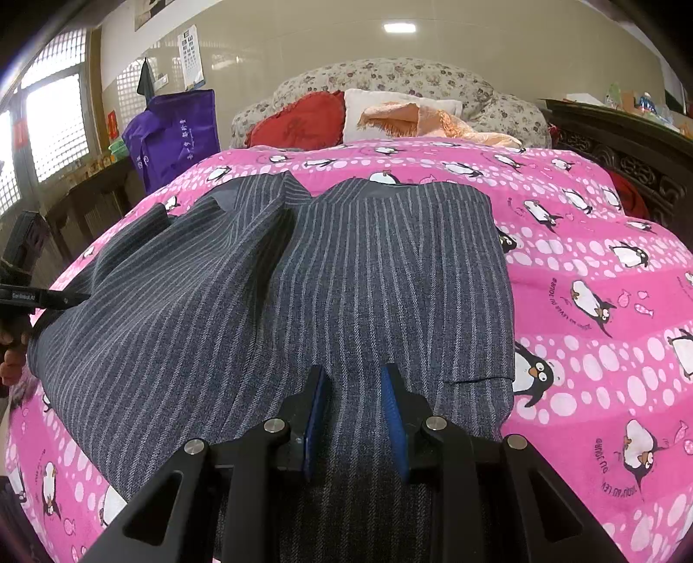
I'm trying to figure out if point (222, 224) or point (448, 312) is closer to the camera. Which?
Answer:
point (448, 312)
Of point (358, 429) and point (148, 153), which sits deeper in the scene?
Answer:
point (148, 153)
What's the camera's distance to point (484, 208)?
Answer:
approx. 195 millimeters
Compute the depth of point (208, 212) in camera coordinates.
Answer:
approx. 228 millimeters
